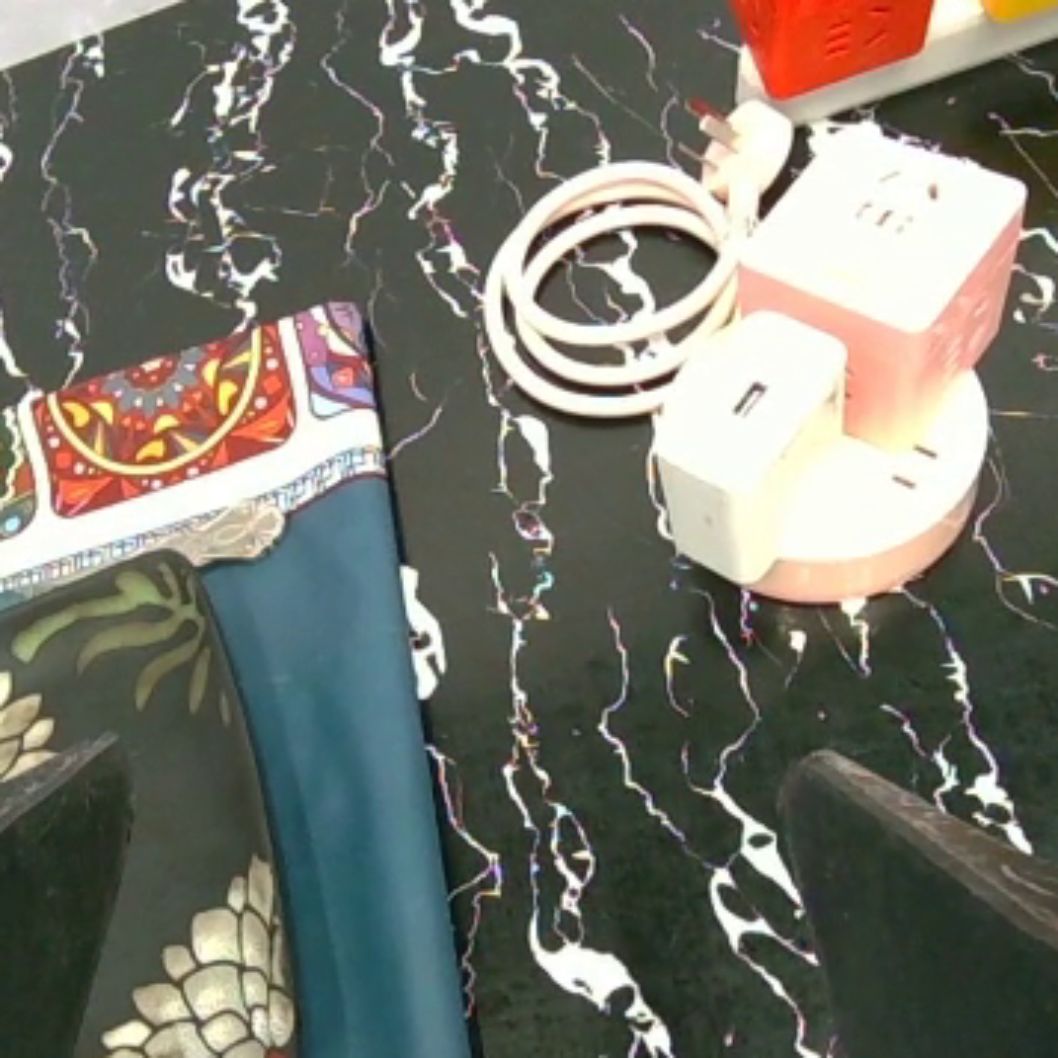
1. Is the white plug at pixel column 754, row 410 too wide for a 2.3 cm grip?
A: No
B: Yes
B
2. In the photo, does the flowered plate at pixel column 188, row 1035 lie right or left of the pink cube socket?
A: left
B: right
A
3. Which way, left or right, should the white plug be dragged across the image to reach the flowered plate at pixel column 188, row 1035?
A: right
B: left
B
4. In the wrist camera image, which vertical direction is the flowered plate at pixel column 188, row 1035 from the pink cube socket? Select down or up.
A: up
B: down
B
